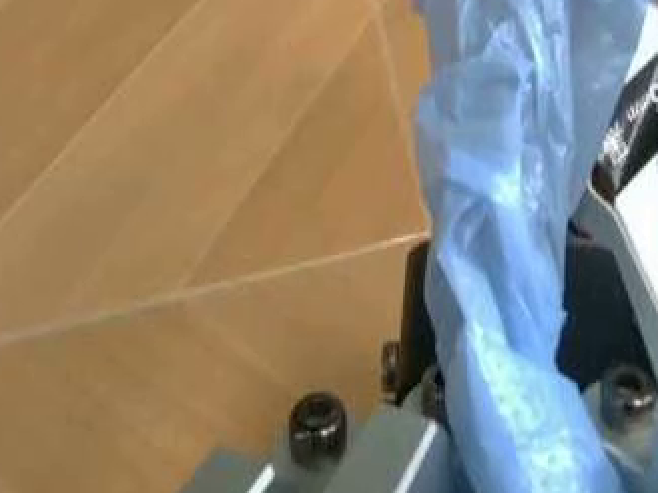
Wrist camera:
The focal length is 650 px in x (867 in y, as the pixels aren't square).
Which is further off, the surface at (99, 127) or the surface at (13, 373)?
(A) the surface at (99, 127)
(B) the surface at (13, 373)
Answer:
A
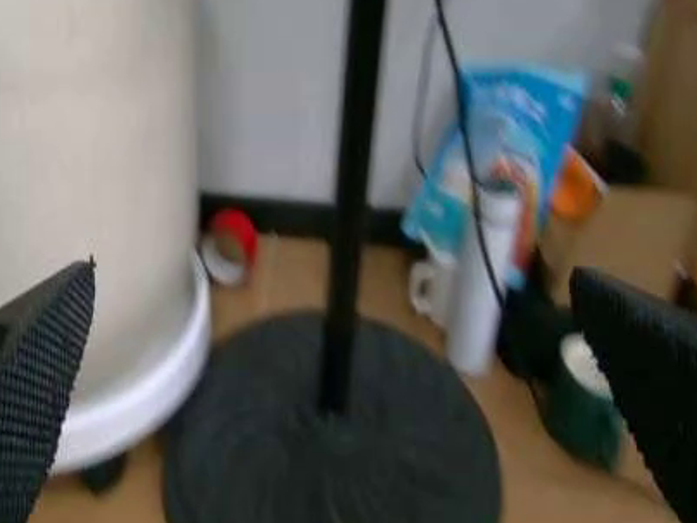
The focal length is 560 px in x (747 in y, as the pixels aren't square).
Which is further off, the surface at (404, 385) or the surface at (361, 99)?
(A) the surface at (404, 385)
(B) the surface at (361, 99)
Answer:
A
